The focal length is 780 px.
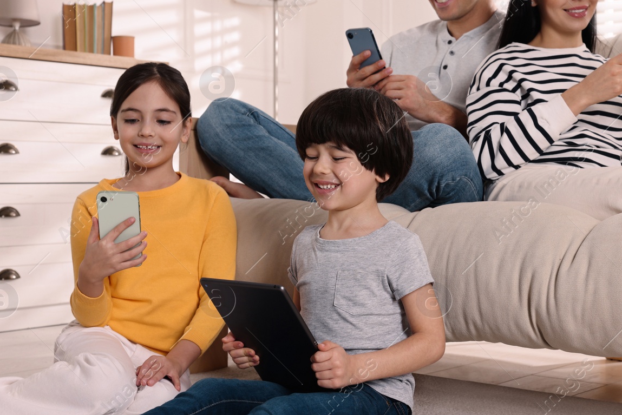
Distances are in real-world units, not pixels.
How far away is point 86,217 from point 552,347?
74cm

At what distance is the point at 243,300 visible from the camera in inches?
39.6

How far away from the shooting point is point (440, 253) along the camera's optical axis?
1.13m

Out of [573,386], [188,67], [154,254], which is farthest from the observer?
[188,67]

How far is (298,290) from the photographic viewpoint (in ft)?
3.76

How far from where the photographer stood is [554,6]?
1.52m

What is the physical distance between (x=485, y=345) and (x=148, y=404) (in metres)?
1.16

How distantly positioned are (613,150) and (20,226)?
5.61 ft

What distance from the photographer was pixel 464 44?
5.75 ft

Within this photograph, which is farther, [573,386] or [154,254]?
[573,386]

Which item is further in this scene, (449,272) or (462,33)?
(462,33)

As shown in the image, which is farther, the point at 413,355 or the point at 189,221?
the point at 189,221

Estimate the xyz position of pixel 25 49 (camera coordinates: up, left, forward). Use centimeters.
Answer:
(46, 84, 230)

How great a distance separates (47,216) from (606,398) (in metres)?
1.70

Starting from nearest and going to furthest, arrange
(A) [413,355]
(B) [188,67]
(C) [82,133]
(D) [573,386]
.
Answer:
(A) [413,355], (D) [573,386], (C) [82,133], (B) [188,67]

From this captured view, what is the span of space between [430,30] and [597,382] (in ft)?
2.91

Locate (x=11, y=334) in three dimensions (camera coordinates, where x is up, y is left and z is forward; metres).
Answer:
(-0.37, 0.86, 2.27)

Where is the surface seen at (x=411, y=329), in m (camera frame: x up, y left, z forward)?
(-0.17, -0.14, 1.08)

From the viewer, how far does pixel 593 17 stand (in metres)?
1.62

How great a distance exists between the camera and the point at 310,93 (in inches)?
151

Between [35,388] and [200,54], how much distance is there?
2.47 m

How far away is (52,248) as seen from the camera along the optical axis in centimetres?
242

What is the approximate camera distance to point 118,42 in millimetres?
2819
